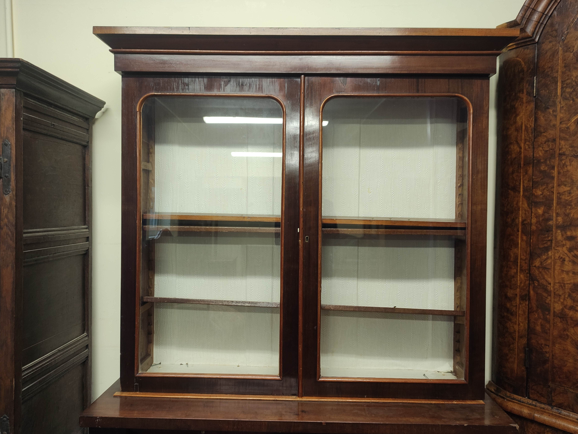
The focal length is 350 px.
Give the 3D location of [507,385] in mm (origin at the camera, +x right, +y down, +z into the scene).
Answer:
(636, 489, 1009)

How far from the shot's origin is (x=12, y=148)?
2.75ft

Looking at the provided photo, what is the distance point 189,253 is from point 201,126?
358 millimetres

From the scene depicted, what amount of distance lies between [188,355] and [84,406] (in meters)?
0.46

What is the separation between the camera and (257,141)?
3.11 ft

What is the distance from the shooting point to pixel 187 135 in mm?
972

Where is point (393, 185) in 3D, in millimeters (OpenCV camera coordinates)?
(290, -88, 963)

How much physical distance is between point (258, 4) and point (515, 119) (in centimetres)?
89

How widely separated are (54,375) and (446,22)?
5.38 ft

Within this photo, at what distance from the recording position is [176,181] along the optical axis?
3.21 ft

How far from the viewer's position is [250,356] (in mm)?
975

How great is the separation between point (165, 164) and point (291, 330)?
57 centimetres

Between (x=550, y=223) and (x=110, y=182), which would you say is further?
(x=110, y=182)

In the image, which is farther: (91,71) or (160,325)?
(91,71)

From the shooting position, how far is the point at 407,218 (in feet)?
3.15

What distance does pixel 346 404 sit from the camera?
0.89 m

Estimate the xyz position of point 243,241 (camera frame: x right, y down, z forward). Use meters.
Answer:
(-0.13, 0.07, 0.98)

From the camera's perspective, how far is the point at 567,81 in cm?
90

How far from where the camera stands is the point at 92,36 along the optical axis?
119 centimetres

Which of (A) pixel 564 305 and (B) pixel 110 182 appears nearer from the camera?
(A) pixel 564 305

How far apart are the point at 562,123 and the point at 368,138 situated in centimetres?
50
